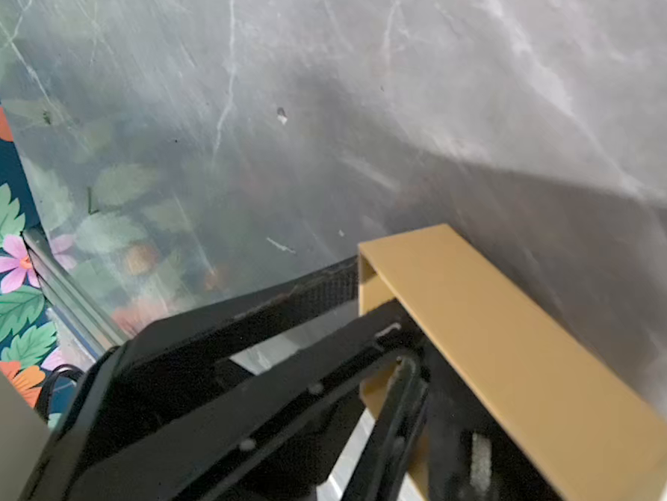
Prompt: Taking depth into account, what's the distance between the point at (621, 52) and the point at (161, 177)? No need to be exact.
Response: 23 centimeters.

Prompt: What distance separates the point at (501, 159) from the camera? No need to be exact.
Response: 11 centimeters.

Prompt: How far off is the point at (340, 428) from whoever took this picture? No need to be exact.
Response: 15 centimeters.

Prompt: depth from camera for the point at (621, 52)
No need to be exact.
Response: 8 centimeters.

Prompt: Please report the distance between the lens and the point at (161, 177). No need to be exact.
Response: 27 centimeters.

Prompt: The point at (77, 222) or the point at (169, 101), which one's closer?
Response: The point at (169, 101).

